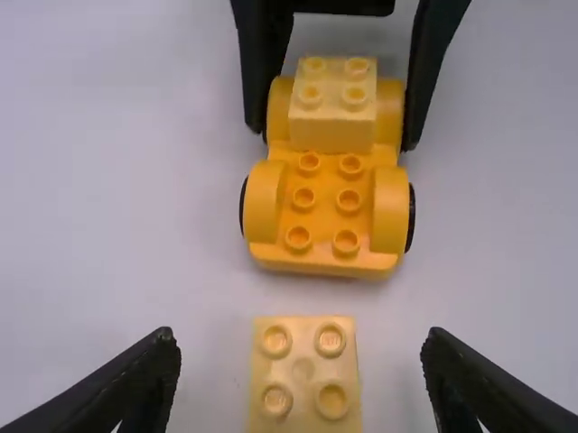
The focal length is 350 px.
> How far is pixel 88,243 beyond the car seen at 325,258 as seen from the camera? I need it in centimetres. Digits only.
3
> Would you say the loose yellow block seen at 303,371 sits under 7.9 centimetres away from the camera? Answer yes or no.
No
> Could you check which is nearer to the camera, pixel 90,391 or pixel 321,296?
pixel 90,391
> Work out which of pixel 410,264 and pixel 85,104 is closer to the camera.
pixel 410,264
